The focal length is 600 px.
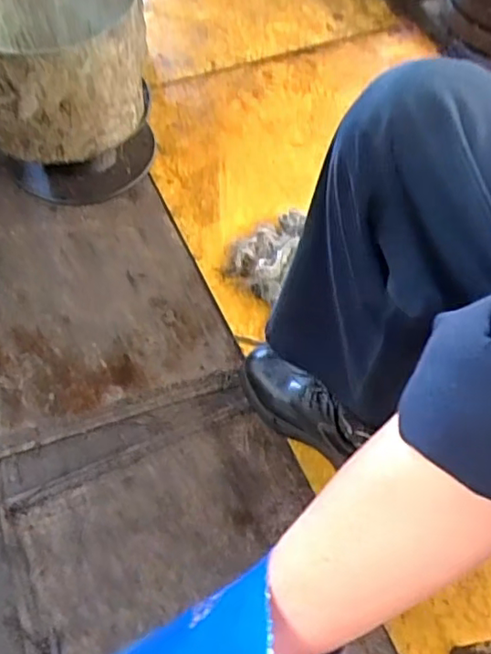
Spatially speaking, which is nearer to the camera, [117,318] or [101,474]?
[101,474]

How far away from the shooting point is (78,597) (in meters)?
0.67

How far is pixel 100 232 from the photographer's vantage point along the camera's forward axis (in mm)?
982

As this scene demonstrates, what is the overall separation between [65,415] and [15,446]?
75 millimetres

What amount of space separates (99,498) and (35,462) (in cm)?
10.0

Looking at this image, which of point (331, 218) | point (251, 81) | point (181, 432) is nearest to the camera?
point (331, 218)

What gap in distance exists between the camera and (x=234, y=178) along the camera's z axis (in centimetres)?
105.7

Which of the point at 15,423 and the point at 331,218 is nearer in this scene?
the point at 331,218

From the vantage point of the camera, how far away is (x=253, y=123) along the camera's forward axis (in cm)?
113.3

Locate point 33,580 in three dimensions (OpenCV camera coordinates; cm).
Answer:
(-24.8, 29.6, 67.1)

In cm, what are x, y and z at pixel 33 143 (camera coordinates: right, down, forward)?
(-31.0, -26.6, 87.3)

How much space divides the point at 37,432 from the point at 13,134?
43.2cm

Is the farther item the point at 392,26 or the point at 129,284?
the point at 392,26

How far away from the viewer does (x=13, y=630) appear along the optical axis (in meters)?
0.64

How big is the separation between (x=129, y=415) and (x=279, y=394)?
0.21 meters

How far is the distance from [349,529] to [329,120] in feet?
3.19

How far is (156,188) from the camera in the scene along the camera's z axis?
1.03 meters

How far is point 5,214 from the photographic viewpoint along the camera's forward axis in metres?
1.00

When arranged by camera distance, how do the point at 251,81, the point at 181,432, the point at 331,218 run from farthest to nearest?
the point at 251,81, the point at 181,432, the point at 331,218

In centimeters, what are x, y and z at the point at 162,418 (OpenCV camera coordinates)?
(-11.2, 12.4, 79.5)

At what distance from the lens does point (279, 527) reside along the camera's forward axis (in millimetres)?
721

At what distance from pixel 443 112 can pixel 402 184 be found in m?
0.05

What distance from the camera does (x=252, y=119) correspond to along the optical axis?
1136 mm
